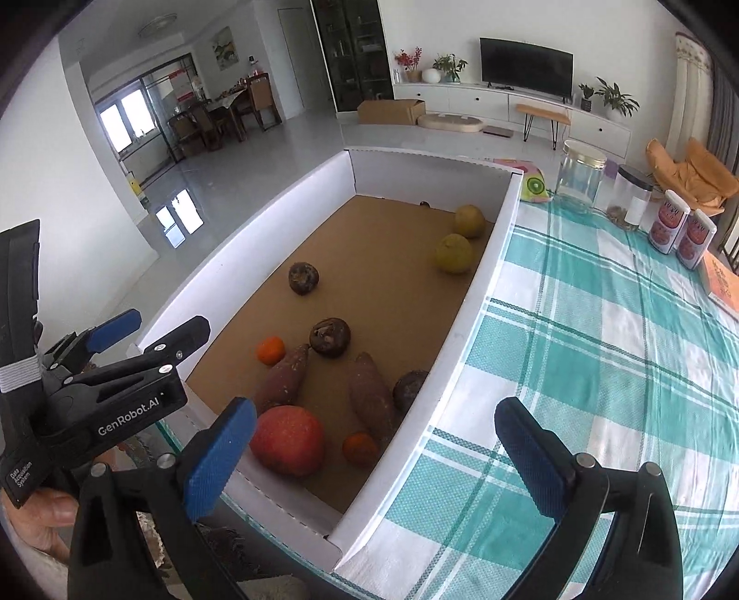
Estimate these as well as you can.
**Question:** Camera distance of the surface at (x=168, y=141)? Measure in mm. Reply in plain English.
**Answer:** The camera is separated from the surface at (x=168, y=141) by 3043 mm.

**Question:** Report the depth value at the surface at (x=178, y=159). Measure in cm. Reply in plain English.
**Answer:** Looking through the camera, the surface at (x=178, y=159) is about 334.7 cm away.

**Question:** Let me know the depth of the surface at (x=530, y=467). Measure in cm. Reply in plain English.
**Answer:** The camera is separated from the surface at (x=530, y=467) by 7.1 cm.

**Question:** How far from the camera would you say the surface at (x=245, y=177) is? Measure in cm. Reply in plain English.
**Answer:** The surface at (x=245, y=177) sits 212.3 cm from the camera.

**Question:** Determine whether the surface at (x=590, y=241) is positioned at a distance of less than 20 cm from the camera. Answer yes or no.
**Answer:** No

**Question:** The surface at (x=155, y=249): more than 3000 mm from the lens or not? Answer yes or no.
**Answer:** No

